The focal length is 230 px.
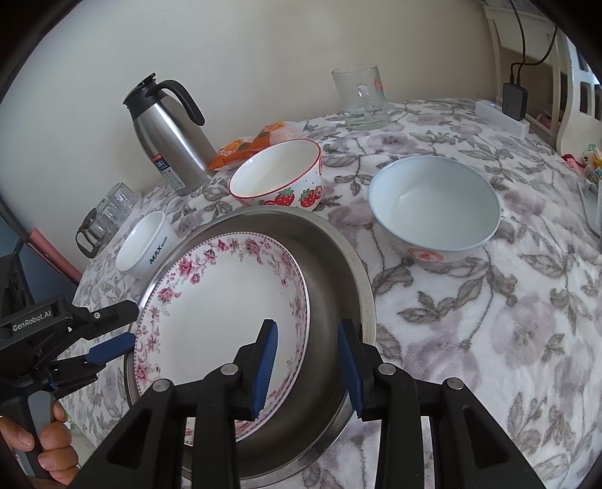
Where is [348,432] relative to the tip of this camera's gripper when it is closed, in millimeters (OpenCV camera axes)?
(30, 83, 2)

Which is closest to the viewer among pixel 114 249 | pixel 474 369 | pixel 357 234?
pixel 474 369

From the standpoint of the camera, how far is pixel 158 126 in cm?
31.5

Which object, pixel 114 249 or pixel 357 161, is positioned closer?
pixel 357 161

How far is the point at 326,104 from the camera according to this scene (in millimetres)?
441

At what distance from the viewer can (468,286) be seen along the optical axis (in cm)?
15.7

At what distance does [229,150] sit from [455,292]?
1.395 feet

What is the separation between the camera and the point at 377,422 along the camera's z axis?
0.129 metres

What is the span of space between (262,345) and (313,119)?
1.613 ft

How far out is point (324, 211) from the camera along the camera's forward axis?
0.852 feet

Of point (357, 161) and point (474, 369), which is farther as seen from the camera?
point (357, 161)

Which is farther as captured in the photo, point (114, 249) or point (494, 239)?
point (114, 249)

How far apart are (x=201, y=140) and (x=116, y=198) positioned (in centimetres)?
35.9

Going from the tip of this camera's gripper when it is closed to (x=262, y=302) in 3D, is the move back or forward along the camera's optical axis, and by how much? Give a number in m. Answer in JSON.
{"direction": "forward", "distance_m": 0.055}

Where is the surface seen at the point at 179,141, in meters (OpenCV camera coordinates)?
(-0.243, -0.240, 0.352)

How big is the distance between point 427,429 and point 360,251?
0.541 feet

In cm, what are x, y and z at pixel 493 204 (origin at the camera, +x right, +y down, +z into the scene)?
(15.1, -4.8, 13.5)

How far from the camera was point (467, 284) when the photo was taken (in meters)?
0.159

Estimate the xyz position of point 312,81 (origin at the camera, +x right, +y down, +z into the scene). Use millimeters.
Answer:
(17, -409, 394)

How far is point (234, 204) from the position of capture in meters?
0.331

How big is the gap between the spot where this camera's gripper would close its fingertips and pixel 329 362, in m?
0.027

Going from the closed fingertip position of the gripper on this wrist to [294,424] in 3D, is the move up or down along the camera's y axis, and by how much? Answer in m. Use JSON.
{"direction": "down", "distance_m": 0.060}

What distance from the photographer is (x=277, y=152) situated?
280 mm

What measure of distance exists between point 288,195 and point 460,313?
0.188 meters

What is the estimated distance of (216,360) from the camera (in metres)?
0.171

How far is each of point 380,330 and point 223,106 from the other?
0.568 meters

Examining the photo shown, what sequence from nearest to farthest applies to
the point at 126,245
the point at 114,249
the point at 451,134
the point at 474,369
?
the point at 474,369 < the point at 451,134 < the point at 126,245 < the point at 114,249
